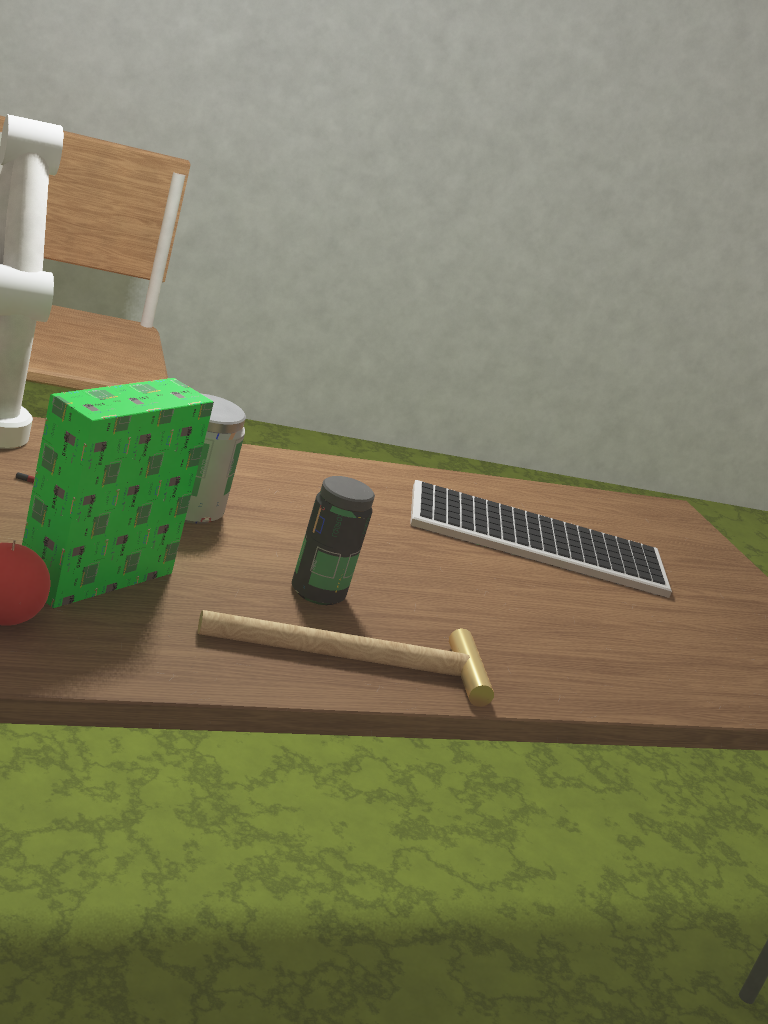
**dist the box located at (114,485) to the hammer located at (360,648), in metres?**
0.30

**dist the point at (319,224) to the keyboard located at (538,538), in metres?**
2.17

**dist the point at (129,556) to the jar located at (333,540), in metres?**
0.22

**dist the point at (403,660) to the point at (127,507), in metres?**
0.33

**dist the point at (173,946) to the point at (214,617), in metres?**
0.87

